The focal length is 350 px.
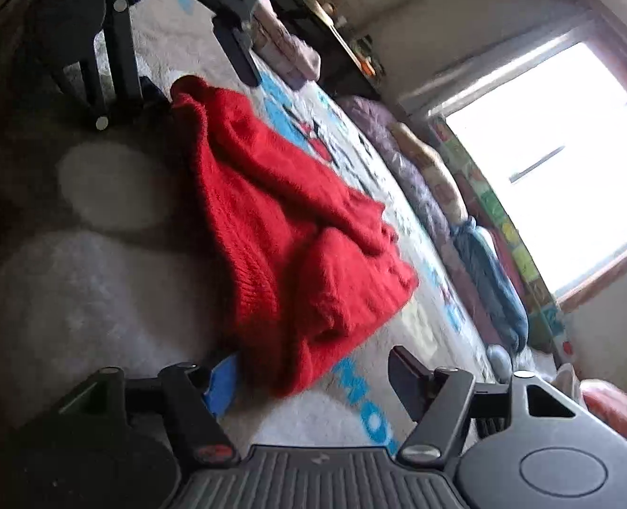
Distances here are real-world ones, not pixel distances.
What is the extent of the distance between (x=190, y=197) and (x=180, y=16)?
28.9 centimetres

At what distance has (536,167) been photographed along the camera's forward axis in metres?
1.636

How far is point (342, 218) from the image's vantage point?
0.283 m

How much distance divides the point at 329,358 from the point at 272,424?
5.0 centimetres

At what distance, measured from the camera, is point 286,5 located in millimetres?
1327

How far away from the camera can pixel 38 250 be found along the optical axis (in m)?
0.096

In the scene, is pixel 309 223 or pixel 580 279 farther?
pixel 580 279

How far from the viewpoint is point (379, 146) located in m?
1.448

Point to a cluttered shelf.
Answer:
(322,7)

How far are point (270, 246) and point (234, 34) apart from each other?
0.429ft

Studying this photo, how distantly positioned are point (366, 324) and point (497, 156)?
190.9 centimetres

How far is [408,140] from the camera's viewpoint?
1.519m

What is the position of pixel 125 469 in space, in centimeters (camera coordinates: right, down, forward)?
(-3.2, 3.6, 4.6)

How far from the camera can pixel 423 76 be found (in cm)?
179.1

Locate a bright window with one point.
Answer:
(568, 158)

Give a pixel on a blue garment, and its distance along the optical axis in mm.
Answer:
(492,281), 1248 mm

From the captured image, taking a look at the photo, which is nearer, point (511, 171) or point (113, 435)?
point (113, 435)

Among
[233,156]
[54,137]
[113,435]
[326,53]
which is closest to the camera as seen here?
[113,435]

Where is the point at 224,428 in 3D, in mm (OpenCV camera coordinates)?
(-33, 64, 117)

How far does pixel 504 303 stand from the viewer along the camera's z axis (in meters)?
1.228
